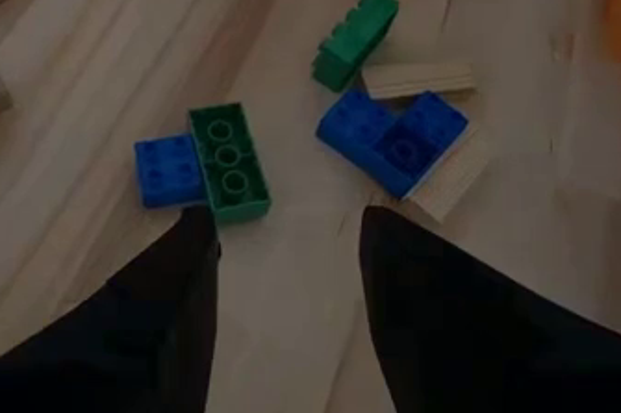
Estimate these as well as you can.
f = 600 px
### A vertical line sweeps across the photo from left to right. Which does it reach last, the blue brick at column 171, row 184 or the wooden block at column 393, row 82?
the wooden block

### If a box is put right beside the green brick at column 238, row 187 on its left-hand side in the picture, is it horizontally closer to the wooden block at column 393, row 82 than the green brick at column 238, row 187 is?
no

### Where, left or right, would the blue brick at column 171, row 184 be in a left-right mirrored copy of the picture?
right

